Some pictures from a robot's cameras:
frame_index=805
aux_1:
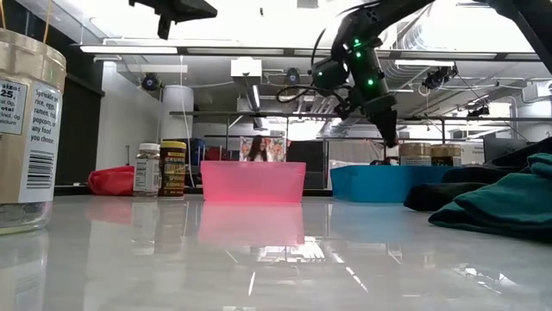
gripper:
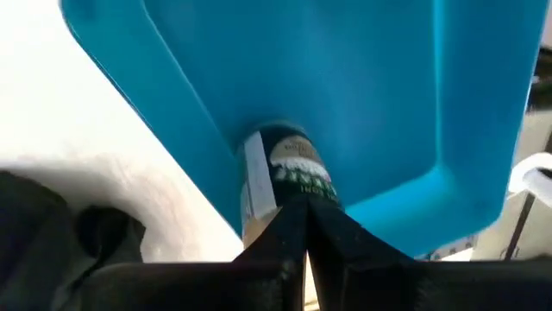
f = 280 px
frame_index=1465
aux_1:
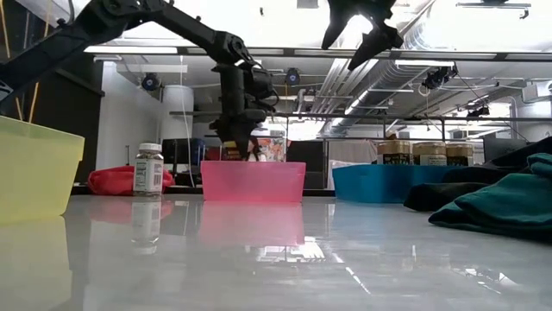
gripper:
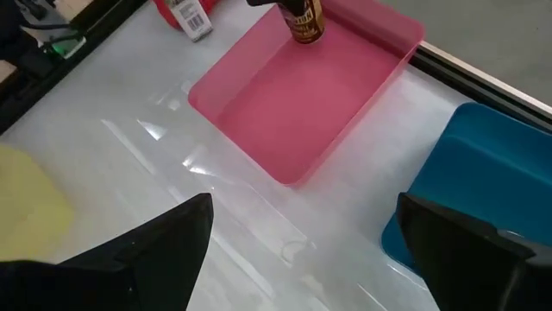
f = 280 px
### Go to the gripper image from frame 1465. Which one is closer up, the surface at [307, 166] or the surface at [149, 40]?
surface at [307, 166]

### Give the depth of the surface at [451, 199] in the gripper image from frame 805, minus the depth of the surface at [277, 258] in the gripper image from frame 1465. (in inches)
-3.3

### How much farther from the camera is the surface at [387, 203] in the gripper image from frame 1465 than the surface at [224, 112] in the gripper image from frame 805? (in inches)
5.7

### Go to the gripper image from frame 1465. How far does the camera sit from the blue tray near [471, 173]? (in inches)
12.7

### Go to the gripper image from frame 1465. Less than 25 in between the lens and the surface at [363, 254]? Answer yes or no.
yes

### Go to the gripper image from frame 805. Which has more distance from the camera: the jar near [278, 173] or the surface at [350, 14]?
surface at [350, 14]

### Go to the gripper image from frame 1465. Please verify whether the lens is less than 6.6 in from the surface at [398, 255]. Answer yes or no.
no

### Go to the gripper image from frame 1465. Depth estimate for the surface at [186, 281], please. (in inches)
3.3

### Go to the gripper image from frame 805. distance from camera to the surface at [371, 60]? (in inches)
7.6

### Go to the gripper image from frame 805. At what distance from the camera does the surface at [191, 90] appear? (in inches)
6.9

